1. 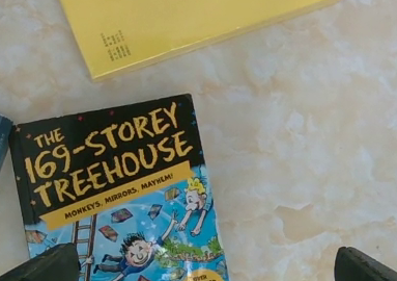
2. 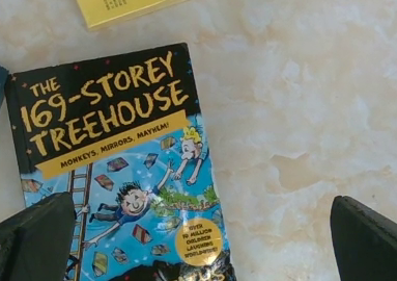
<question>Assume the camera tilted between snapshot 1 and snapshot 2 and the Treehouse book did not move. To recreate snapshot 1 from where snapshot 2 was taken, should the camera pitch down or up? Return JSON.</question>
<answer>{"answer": "up"}</answer>
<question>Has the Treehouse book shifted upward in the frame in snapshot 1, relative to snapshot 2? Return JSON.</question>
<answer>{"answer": "no"}</answer>
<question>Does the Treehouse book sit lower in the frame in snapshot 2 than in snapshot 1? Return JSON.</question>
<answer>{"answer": "no"}</answer>
